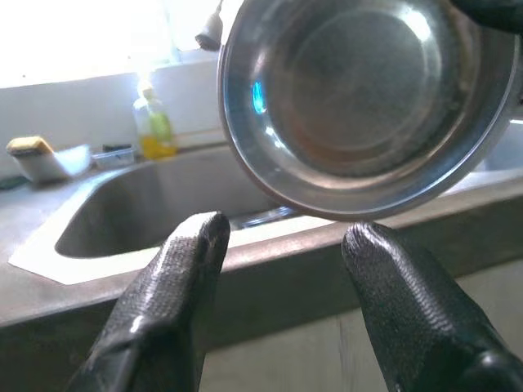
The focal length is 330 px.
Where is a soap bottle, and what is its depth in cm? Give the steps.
Position in the image: (153, 124)
Endpoints: (140, 81), (161, 157)
Apparent size = √((161 − 140)² + (157 − 81)²) = 79 px
Real size ≈ 16.4 cm
Distance = focal length × real size / apparent size = 330 × 16.4 / 79 = 68.5 cm
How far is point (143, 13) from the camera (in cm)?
79.1
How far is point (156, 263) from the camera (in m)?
0.07
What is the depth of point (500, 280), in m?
0.36
